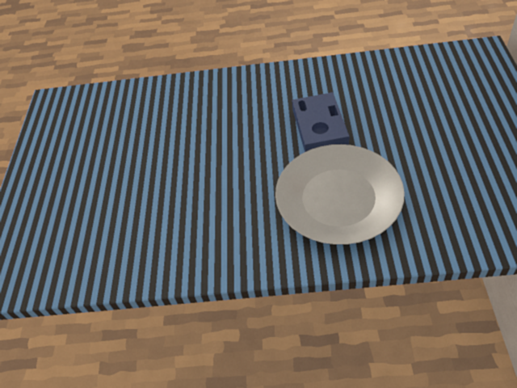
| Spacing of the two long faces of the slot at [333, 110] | 2 centimeters |
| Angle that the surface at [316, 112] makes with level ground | 0 deg |
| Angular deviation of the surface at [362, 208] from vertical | 90 deg |
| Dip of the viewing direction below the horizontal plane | 51 deg |
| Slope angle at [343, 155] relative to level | 24 deg |
